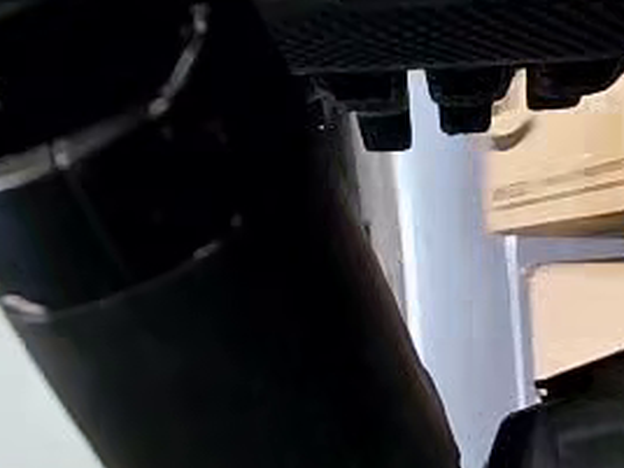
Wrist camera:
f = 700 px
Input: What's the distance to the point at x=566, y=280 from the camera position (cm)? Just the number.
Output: 47.7
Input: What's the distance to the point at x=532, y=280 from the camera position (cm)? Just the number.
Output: 52.0
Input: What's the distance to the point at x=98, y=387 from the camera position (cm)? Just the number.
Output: 7.4
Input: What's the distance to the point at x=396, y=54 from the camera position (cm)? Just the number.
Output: 9.1
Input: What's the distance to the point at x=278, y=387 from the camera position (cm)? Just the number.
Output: 7.6
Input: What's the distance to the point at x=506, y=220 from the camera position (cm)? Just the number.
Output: 47.5
